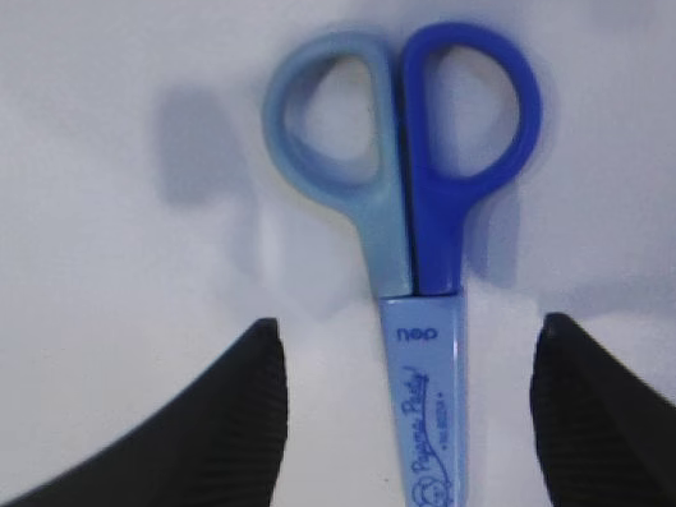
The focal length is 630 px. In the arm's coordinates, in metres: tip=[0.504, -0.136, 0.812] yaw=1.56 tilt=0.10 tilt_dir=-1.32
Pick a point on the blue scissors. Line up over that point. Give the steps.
Blue scissors: at (407, 252)
Spot straight below the gripper: (409, 299)
Error right in the image ≈ 0.000 m
Error up in the image ≈ 0.010 m
Image right, in the arm's axes = (cos(yaw), sin(yaw)) = (cos(1.56), sin(1.56)) = (0.011, 1.000)
Image up, in the arm's axes = (-sin(yaw), cos(yaw)) = (-1.000, 0.011)
Move = error right · image right + error up · image up = 0.000 · (0.011, 1.000) + 0.010 · (-1.000, 0.011) = (-0.010, 0.000) m
New position = tip + move = (0.504, -0.136) + (-0.010, 0.000) = (0.494, -0.136) m
Length of the move = √((-0.010)² + 0.000²) = 0.010 m
Lined up before the move (within 0.02 m)? 0.010 < 0.02, so yes
